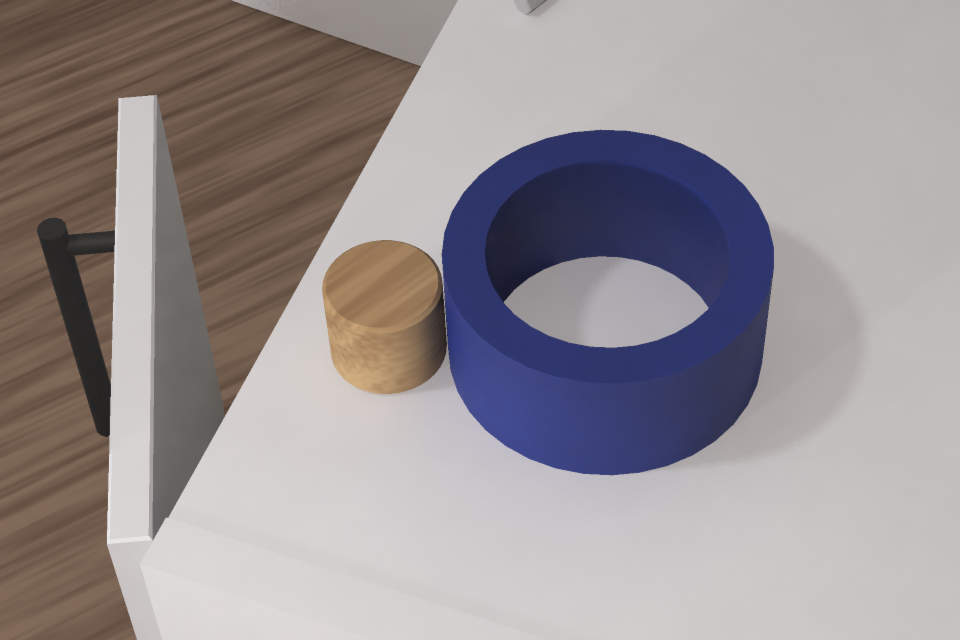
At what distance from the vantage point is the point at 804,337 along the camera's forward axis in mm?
687

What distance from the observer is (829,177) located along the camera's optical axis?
0.73m

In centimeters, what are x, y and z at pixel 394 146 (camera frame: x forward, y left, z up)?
(74.5, 3.0, 6.2)

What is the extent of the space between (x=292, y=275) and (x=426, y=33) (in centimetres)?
14.6

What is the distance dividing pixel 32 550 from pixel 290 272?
179 mm

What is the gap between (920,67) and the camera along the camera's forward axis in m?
0.76

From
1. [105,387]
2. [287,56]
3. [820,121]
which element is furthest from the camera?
[287,56]

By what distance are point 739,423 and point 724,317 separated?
0.05 m

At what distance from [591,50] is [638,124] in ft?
0.14

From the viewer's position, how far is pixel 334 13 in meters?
1.05

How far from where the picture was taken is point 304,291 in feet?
2.31

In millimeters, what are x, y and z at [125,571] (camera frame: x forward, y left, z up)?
(659, 111, -79)

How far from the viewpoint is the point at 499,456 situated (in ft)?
2.17

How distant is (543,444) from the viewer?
2.133 ft

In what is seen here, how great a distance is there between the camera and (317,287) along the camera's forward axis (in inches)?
27.80

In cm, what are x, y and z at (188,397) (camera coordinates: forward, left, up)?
(78.2, 10.9, -2.9)

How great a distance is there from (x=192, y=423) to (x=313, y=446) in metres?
0.13

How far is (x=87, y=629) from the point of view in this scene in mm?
855

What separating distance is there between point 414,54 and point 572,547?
0.45 m

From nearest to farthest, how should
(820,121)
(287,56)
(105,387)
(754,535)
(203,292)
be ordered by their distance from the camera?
1. (754,535)
2. (820,121)
3. (105,387)
4. (203,292)
5. (287,56)

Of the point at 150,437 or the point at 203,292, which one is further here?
the point at 203,292

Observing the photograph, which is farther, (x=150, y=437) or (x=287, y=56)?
(x=287, y=56)
